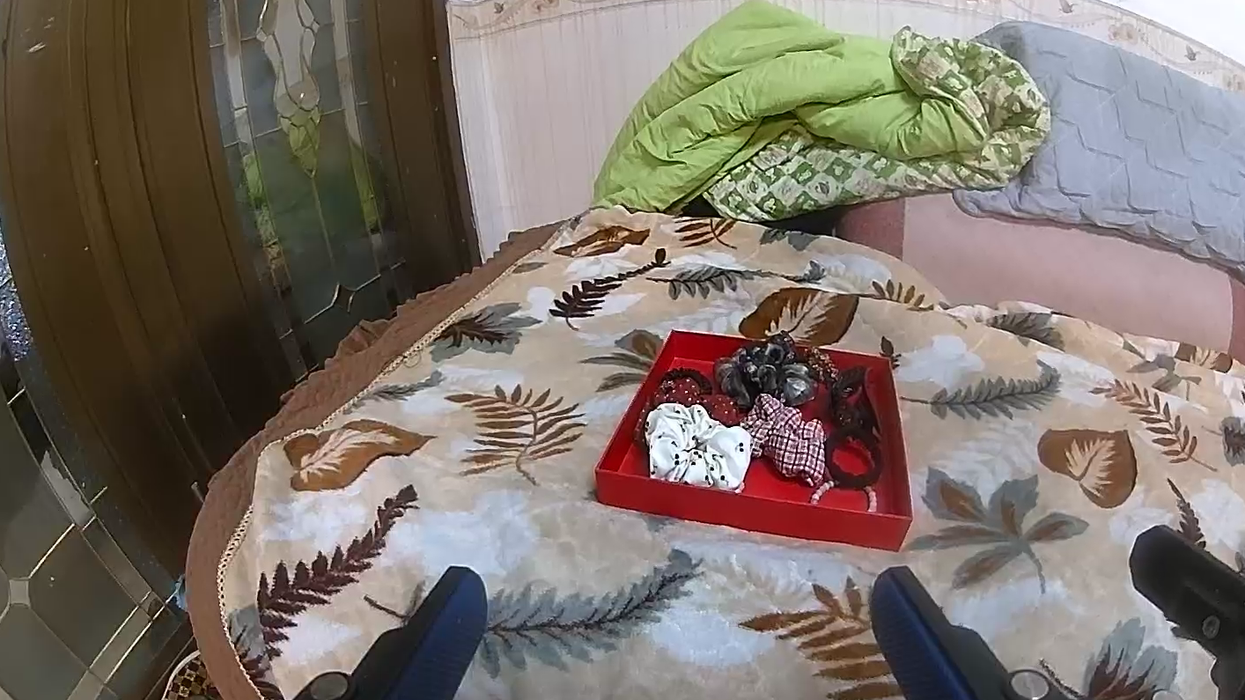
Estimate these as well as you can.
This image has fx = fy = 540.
For my depth test, please say which of the grey-black scrunchie at column 765, row 368 and the white dotted scrunchie at column 695, row 452 is the farther object. Reply in plain English. Answer: When the grey-black scrunchie at column 765, row 368 and the white dotted scrunchie at column 695, row 452 are compared by camera distance, the farther is the grey-black scrunchie.
For my depth test, please say which of the green quilt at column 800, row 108 and the red checked scrunchie at column 787, row 438 is the farther object. Reply in plain English. Answer: When the green quilt and the red checked scrunchie at column 787, row 438 are compared by camera distance, the farther is the green quilt.
Looking at the white dotted scrunchie at column 695, row 452, how wide is it? Report lengths in cm. Roughly is fine. Reply in plain English. Answer: The white dotted scrunchie at column 695, row 452 measures 8 cm across.
how far away is the shallow red tray from the camera in this shot
Report lengths in cm. Roughly is fine. Reply in plain English. Answer: The distance from the camera to the shallow red tray is 39 cm.
